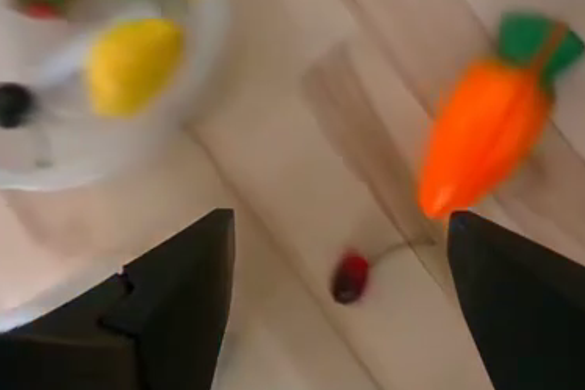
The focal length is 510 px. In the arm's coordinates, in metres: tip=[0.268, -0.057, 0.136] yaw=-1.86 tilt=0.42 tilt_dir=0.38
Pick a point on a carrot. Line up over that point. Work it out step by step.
Carrot: pixel (485, 126)
Going straight down, the gripper lands at: (399, 173)
Gap right in the image ≈ 0.039 m
Gap up in the image ≈ 0.023 m
Image right, in the arm's axes = (cos(yaw), sin(yaw)) = (cos(-1.86), sin(-1.86)) = (-0.285, -0.958)
Image up, in the arm's axes = (-sin(yaw), cos(yaw)) = (0.958, -0.285)
Move = gap right * image right + gap up * image up = 0.039 * (-0.285, -0.958) + 0.023 * (0.958, -0.285) = (0.011, -0.044) m
New position = tip + move = (0.268, -0.057) + (0.011, -0.044) = (0.279, -0.101) m
Distance to move = sqrt(0.011^2 + (-0.044)^2) = 0.045 m
Lined up before moving (within 0.02 m)? 0.045 >= 0.02, so no
